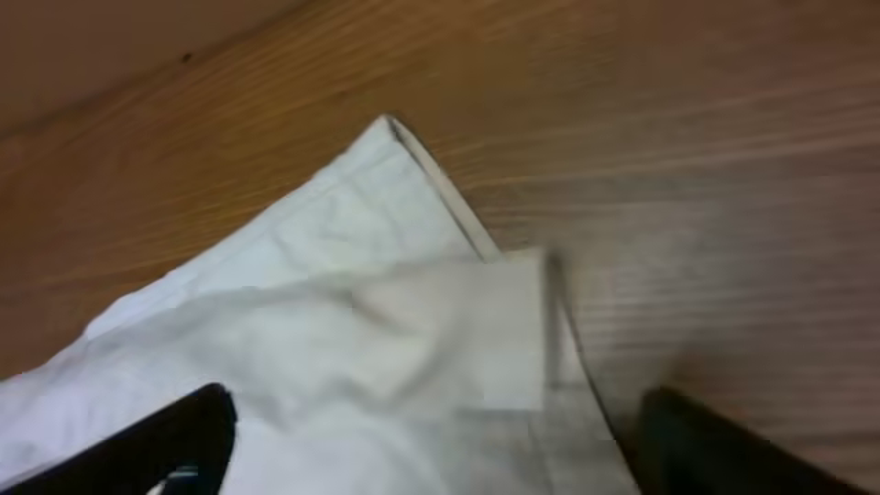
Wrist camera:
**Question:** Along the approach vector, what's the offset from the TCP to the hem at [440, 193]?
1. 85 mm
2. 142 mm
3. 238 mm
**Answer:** 2.

